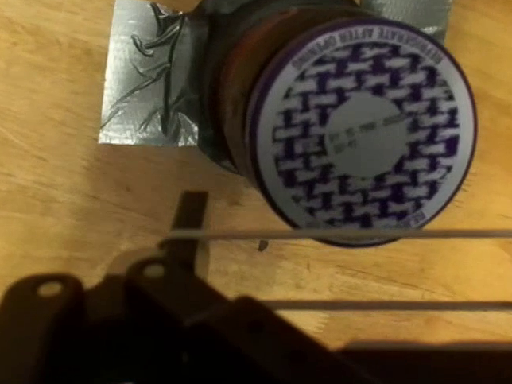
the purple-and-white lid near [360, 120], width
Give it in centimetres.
6.4 centimetres.
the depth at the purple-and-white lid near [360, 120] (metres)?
0.157 metres.
